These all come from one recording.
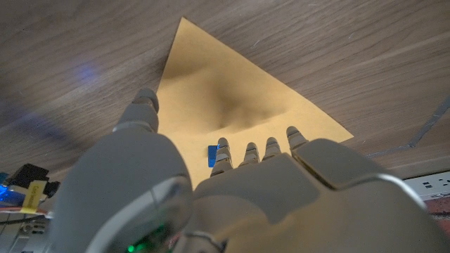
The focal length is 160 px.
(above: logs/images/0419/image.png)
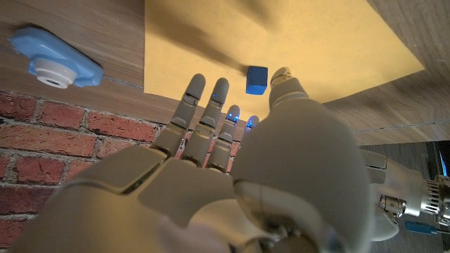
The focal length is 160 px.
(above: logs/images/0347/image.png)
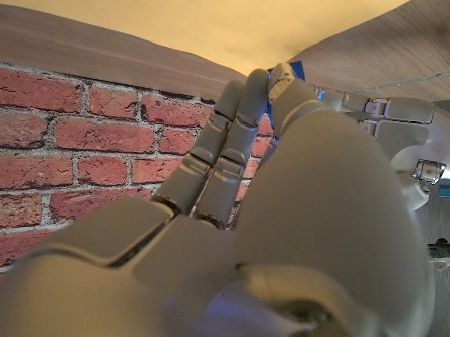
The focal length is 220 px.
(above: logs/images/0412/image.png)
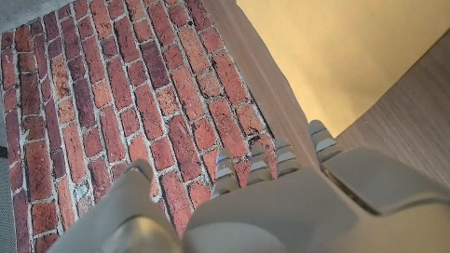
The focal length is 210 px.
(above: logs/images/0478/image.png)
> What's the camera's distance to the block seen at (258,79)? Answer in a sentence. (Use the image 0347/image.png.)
I'd estimate 20.8 cm.
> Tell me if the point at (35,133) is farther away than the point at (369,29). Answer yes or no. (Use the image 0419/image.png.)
Yes.
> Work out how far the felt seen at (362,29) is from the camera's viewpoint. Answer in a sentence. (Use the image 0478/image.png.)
Its depth is about 16.2 cm.
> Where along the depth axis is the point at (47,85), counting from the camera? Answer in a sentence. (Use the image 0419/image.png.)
It's about 19.1 cm away.
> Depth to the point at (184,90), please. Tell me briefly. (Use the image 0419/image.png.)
Estimated at 20.4 cm.
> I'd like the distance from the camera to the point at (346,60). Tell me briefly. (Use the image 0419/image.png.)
About 18.4 cm from the camera.
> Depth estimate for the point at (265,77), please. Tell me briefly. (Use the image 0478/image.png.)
Maybe 44.1 cm.
